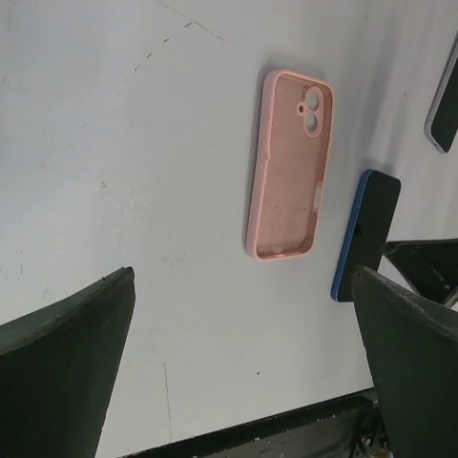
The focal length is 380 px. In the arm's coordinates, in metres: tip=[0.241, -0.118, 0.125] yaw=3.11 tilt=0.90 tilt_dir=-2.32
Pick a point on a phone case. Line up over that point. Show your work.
Phone case: pixel (294, 143)
Spot straight below the gripper: (127, 219)
Gap right in the image ≈ 0.148 m
Gap up in the image ≈ 0.044 m
Image right, in the arm's axes = (cos(yaw), sin(yaw)) = (cos(3.11), sin(3.11)) = (-1.000, 0.032)
Image up, in the arm's axes = (-sin(yaw), cos(yaw)) = (-0.032, -1.000)
Move = gap right × image right + gap up × image up = 0.148 × (-1.000, 0.032) + 0.044 × (-0.032, -1.000) = (-0.149, -0.039) m
New position = tip + move = (0.241, -0.118) + (-0.149, -0.039) = (0.092, -0.157) m
Length of the move = √((-0.149)² + (-0.039)²) = 0.154 m
Lined up to begin with (within 0.02 m)? 0.154 ≥ 0.02, so no
